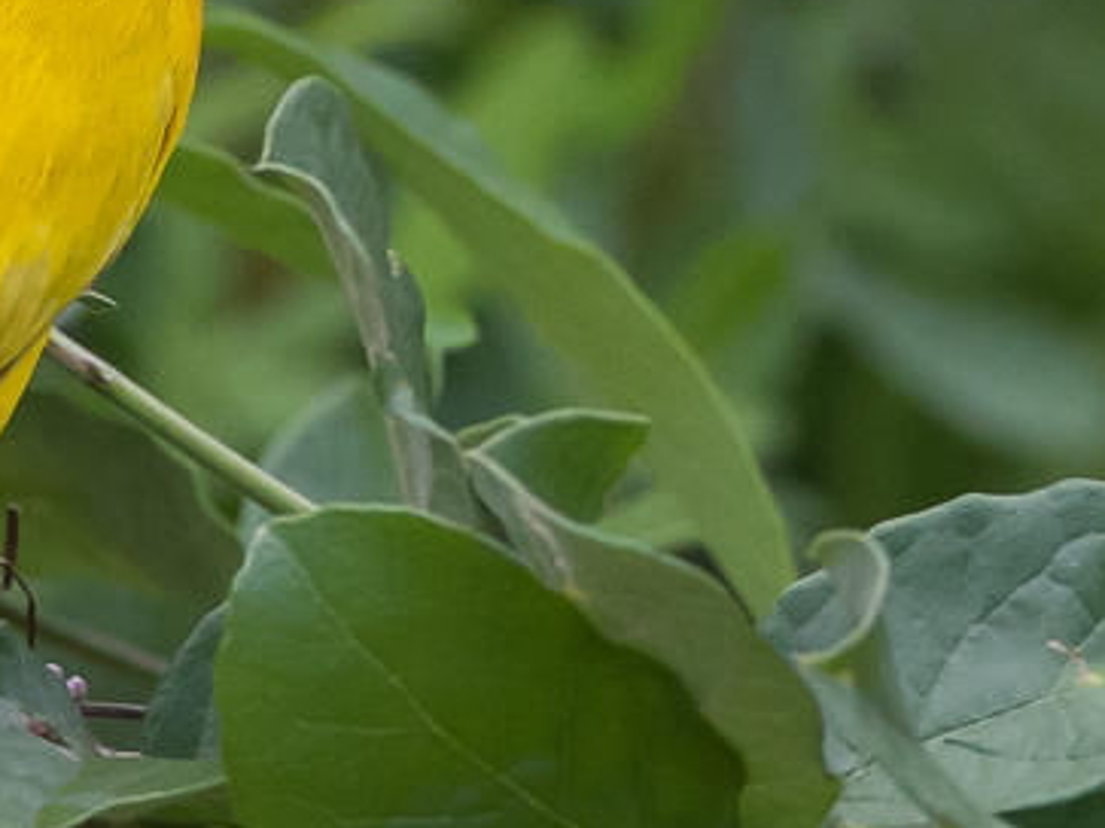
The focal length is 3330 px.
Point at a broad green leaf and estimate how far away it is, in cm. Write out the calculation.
Location: (558, 296)
Opposite edges: (254, 16), (789, 576)
Span in the image = sqrt((789 - 254)**2 + (576 - 16)**2) = 774 px
Physical span ~ 7.4 cm
Depth = focal length * physical span / span in the image = 3330 * 7.4 / 774 = 31.8 cm
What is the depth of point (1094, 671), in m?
0.27
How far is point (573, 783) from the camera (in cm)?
25.4
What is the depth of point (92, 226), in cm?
32.1
